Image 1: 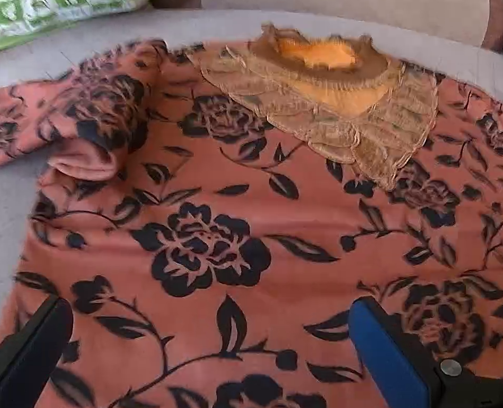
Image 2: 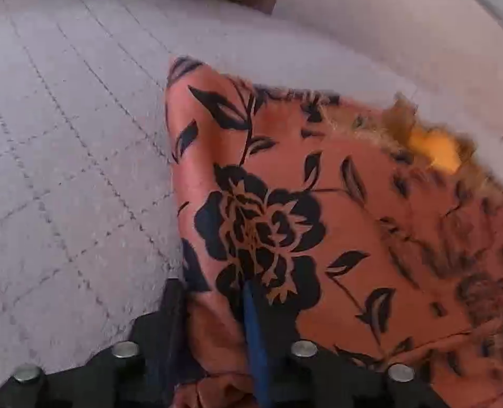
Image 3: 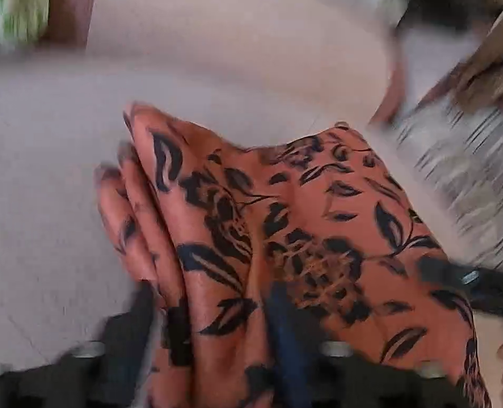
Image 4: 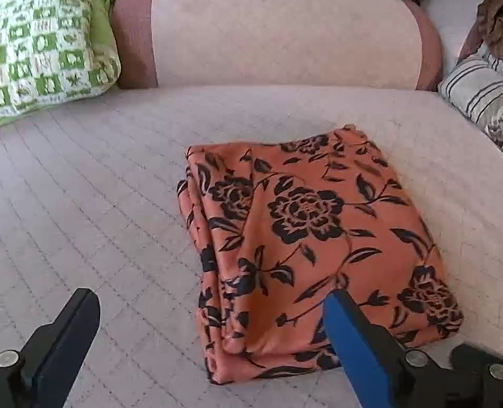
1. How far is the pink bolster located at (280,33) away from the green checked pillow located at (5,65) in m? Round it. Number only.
0.52
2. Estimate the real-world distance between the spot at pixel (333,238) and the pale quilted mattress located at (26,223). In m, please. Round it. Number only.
0.33
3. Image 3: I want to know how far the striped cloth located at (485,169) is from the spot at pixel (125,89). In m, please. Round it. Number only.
0.72
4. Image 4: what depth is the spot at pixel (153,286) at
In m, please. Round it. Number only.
0.27
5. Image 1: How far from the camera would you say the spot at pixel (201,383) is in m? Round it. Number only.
0.13
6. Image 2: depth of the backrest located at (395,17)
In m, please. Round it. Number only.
0.40
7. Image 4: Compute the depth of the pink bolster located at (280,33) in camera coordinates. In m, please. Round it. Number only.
0.60
